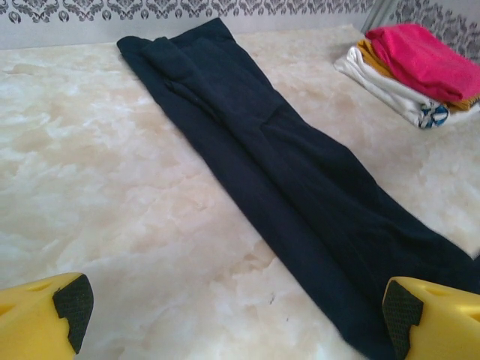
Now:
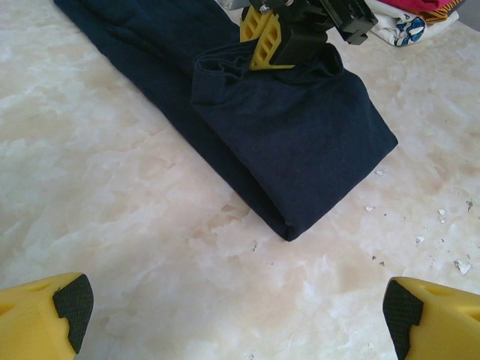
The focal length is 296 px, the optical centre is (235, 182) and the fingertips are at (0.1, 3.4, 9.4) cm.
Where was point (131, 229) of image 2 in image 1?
[157, 263]
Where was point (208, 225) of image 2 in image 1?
[229, 270]
